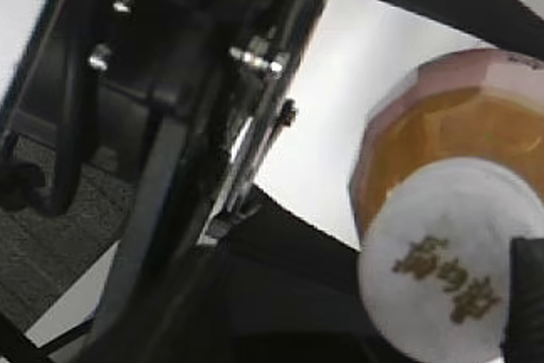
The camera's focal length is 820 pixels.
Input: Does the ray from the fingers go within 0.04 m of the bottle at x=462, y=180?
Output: Yes
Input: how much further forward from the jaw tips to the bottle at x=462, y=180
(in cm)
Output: ~1.1 cm
